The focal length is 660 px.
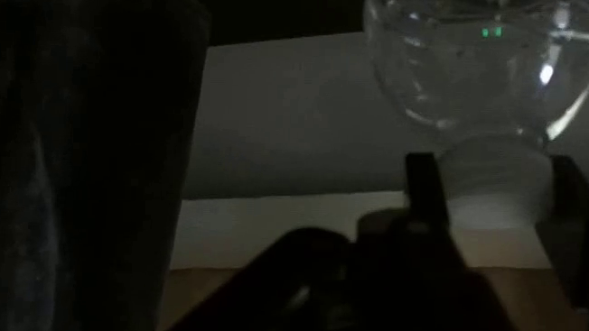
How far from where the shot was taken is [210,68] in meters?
0.927

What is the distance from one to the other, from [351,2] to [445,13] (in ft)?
1.630

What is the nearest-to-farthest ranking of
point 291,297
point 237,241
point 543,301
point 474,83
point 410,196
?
point 291,297, point 410,196, point 474,83, point 543,301, point 237,241

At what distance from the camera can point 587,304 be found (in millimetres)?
133

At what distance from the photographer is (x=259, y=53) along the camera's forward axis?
0.896 m

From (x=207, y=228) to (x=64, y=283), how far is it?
17.23 inches

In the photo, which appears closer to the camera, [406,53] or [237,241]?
[406,53]

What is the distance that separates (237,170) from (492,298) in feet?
2.698

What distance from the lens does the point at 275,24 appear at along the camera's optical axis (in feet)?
2.343

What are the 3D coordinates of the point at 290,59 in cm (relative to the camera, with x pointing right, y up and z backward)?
(-0.5, 14.4, -89.2)

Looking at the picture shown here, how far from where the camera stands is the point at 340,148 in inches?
34.67

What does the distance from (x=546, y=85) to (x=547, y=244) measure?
0.041 metres

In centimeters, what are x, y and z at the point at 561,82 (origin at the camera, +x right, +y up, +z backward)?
(7.0, 2.2, -16.6)

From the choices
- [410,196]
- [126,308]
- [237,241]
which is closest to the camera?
[410,196]

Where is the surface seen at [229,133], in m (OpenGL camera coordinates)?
(-0.088, 0.045, -0.924)

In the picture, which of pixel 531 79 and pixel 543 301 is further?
pixel 543 301

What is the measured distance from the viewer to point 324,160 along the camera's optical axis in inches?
34.73

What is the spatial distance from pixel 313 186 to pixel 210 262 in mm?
162

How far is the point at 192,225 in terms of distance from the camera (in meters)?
0.867

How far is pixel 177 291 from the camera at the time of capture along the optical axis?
81.4 cm

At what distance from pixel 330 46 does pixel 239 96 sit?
0.146 m

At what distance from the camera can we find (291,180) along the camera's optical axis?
0.887 m

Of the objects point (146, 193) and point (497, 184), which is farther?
point (146, 193)
